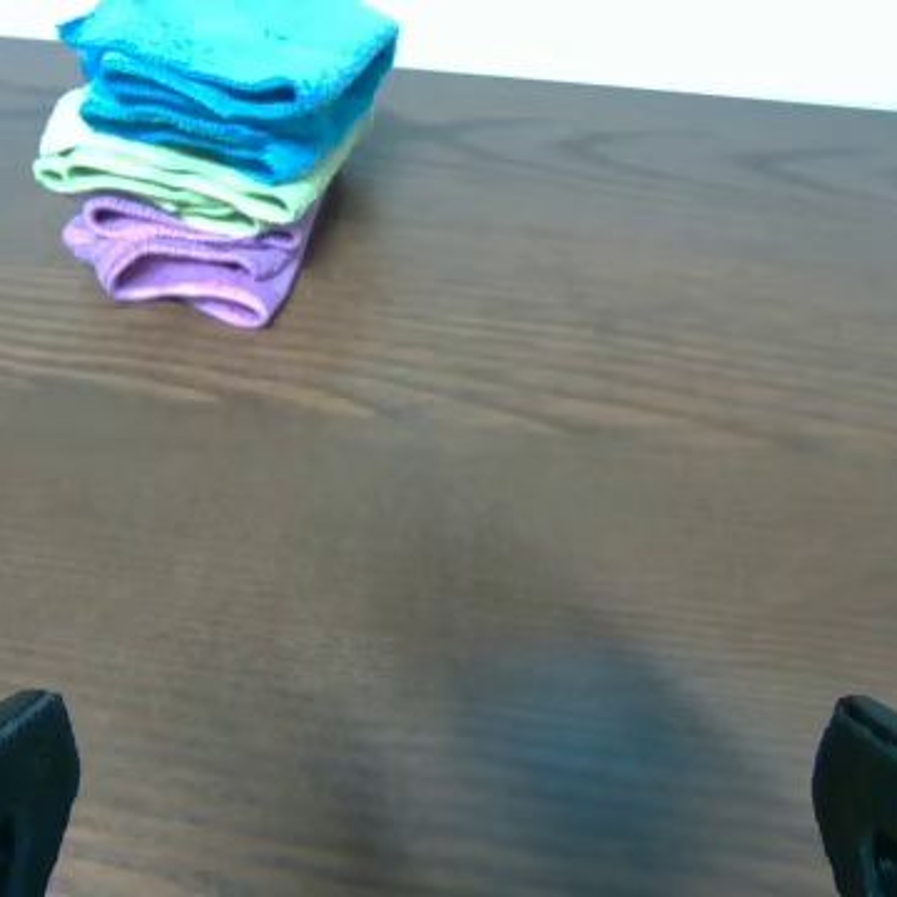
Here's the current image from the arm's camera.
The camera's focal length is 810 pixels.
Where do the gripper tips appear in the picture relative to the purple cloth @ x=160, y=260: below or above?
below

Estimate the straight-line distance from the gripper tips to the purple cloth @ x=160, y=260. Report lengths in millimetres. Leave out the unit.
306

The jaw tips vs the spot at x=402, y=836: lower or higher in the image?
higher

